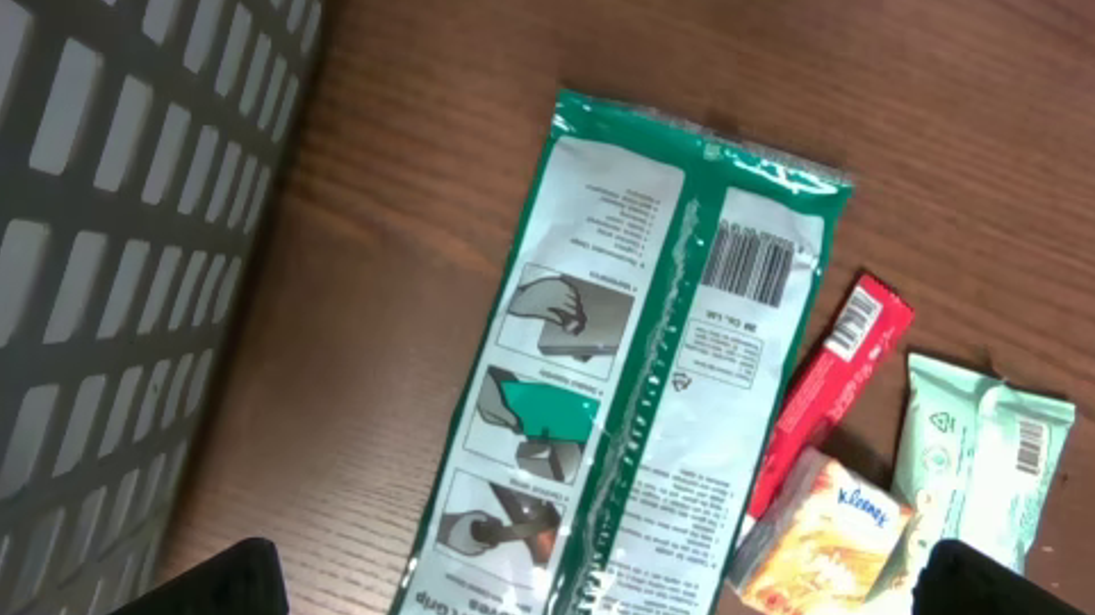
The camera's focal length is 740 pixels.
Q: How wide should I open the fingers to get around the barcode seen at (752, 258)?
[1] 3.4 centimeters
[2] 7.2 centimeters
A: 1
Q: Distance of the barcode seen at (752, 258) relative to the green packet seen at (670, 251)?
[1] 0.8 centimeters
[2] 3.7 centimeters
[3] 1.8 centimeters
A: 2
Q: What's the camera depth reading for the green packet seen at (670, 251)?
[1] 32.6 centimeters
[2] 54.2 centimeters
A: 1
